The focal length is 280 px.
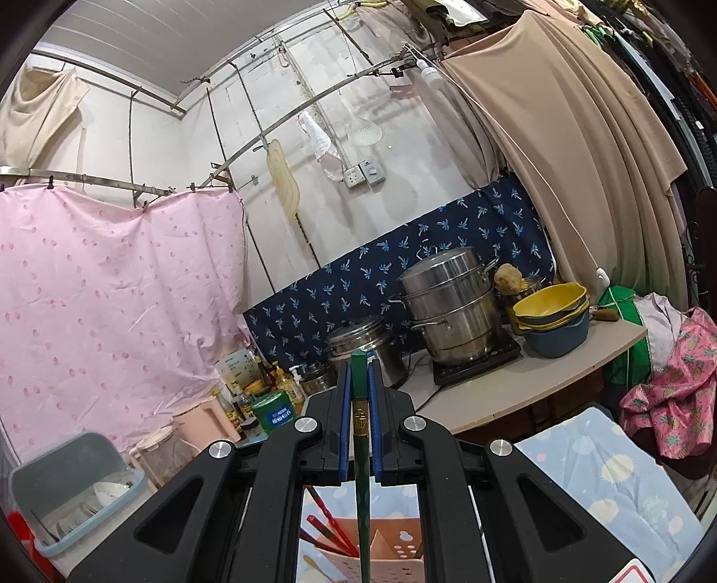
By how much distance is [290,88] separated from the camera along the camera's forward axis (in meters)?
1.220

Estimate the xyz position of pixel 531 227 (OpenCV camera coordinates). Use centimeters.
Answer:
(66.4, -28.8, 90.4)

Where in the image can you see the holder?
(395,556)

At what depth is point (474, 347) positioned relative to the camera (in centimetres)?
76.0

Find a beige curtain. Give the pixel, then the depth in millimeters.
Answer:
[560, 157], 746 millimeters

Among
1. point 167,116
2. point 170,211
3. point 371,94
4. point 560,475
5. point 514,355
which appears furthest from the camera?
point 167,116

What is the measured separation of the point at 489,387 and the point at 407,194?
904mm

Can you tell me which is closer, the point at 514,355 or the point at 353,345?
the point at 514,355

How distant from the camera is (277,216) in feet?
4.409

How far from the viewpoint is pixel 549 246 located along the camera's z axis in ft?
2.870

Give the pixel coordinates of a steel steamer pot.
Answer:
[453,305]

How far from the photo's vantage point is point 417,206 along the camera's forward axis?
3.918 ft

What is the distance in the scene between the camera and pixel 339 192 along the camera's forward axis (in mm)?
1262

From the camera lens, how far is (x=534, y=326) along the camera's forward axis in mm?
618

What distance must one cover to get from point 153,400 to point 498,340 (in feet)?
3.784

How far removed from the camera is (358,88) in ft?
3.784

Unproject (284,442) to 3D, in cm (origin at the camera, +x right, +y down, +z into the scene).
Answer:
(-2.2, 4.0, 6.9)

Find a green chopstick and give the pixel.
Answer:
[362,493]

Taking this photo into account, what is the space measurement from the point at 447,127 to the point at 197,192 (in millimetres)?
1217

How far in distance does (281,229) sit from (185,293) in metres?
0.580

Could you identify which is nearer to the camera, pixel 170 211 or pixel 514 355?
pixel 514 355
